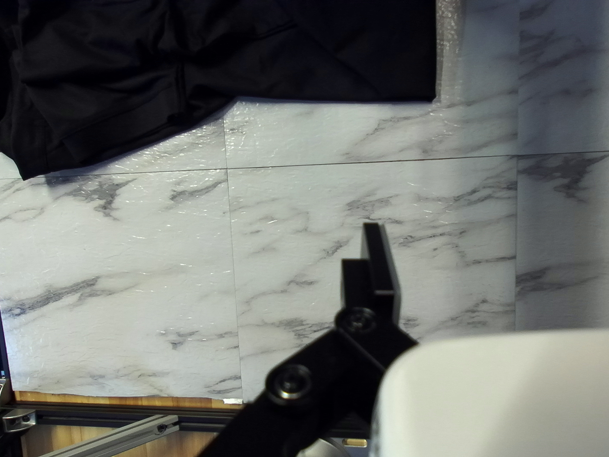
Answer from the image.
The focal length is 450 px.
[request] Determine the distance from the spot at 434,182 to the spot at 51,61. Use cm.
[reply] 41.5
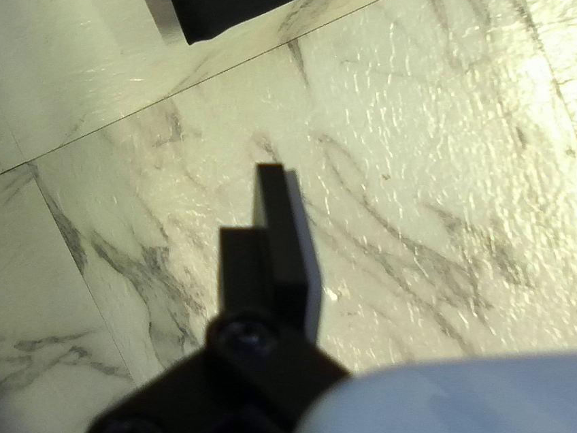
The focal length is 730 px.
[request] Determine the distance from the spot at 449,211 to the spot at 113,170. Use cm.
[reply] 20.4
